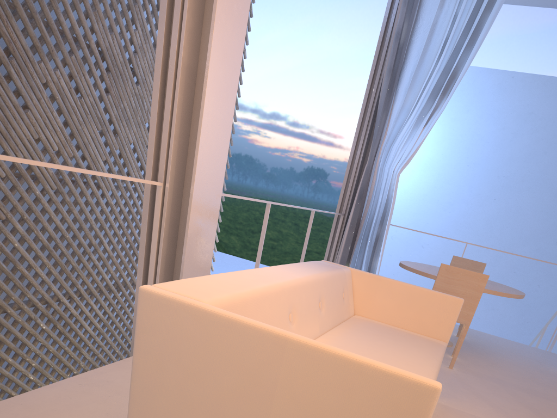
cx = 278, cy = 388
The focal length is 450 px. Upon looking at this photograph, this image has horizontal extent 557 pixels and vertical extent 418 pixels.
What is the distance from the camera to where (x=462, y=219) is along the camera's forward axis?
8037mm

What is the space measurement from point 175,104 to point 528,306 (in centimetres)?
841

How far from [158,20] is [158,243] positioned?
288 centimetres

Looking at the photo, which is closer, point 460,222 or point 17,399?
point 17,399

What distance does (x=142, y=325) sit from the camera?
0.75m

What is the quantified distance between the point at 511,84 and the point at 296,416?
8996 millimetres

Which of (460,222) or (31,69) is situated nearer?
(31,69)

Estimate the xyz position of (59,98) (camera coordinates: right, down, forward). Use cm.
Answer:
(-125, -166, 256)

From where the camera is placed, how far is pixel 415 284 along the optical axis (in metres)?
8.67

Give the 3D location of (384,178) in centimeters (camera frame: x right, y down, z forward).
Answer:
(64, -128, 271)

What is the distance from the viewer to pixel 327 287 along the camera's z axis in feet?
4.20

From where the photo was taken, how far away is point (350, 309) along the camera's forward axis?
1.51 m

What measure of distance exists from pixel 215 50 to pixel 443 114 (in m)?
8.24

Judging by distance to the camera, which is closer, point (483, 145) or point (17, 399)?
point (17, 399)

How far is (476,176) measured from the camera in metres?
7.77

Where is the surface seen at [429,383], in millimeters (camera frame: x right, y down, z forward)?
(200, -7, 592)

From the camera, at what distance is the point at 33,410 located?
0.96 meters

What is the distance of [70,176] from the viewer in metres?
2.89

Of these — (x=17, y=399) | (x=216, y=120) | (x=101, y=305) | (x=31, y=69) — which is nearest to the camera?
(x=17, y=399)

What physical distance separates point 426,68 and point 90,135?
2060mm

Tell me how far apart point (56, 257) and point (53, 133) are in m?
0.72

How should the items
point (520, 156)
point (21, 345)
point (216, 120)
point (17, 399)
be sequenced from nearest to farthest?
1. point (17, 399)
2. point (216, 120)
3. point (21, 345)
4. point (520, 156)

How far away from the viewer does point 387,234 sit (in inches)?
110
